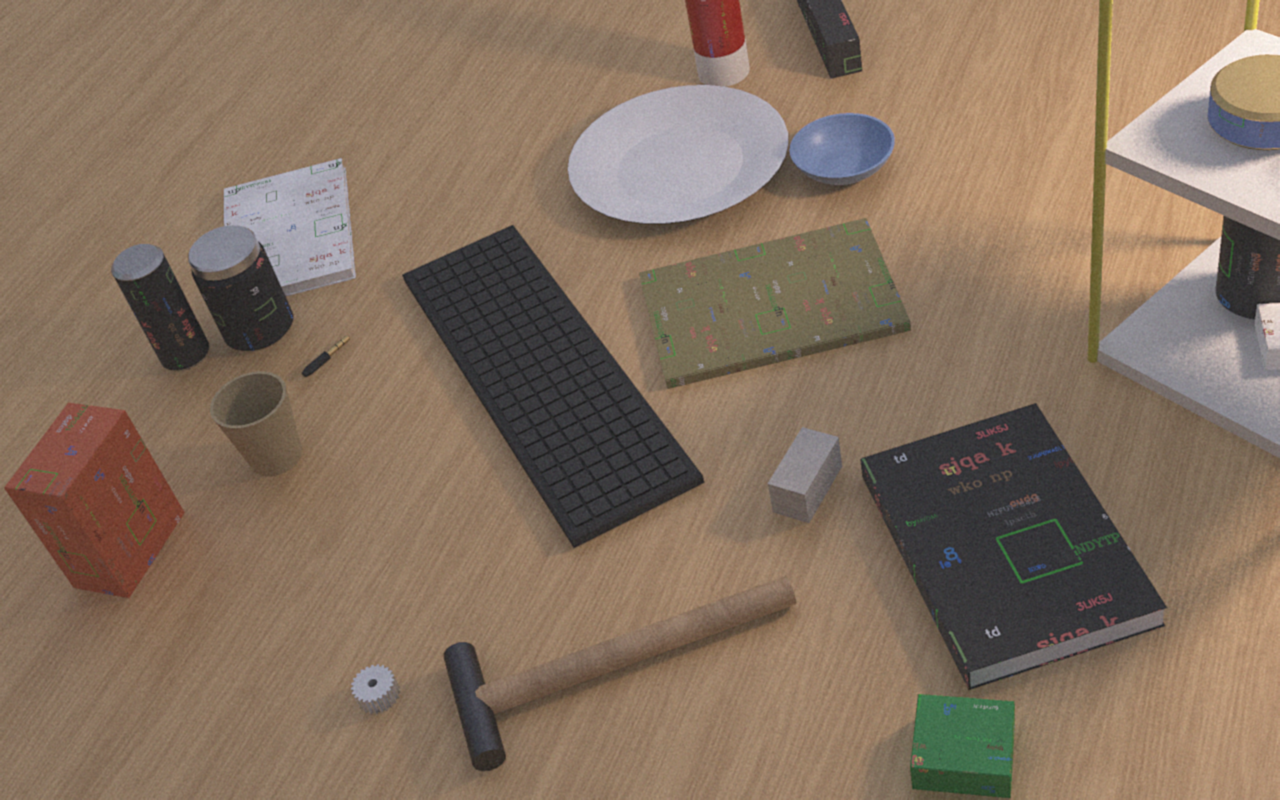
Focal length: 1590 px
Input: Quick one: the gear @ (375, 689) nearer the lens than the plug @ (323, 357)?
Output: Yes
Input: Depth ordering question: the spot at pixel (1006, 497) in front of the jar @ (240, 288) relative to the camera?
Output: Yes
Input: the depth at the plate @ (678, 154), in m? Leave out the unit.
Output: 1.74
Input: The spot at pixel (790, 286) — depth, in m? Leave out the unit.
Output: 1.55
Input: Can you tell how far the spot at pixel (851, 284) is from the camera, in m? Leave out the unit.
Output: 1.54
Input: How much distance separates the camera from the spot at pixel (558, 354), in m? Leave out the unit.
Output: 1.53
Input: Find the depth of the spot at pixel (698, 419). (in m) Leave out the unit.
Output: 1.46
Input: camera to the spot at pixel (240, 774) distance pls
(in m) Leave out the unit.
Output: 1.28
